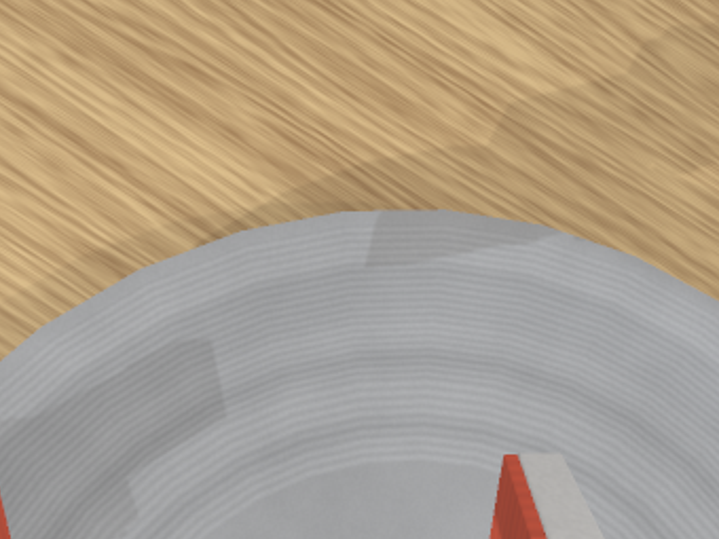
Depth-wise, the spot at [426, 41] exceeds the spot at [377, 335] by 1.4 inches.
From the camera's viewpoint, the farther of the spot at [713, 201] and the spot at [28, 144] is the spot at [713, 201].
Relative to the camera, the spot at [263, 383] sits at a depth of 6.5 inches.
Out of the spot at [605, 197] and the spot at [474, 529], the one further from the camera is the spot at [605, 197].
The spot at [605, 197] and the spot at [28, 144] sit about 5.8 inches from each other.
